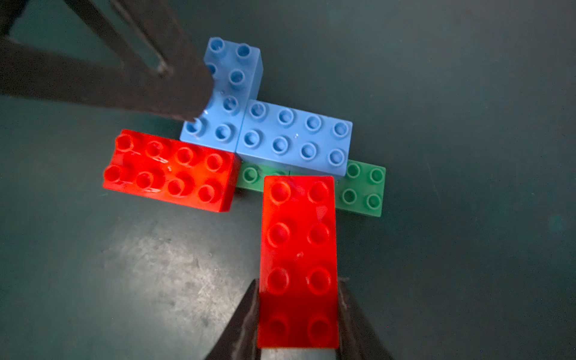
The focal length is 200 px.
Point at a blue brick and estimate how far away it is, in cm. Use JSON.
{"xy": [232, 60], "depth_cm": 12.6}
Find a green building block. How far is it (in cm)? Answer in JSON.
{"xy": [358, 189], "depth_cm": 13.7}
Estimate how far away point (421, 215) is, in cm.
16.1
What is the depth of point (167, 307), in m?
0.139
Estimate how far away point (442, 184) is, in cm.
16.7
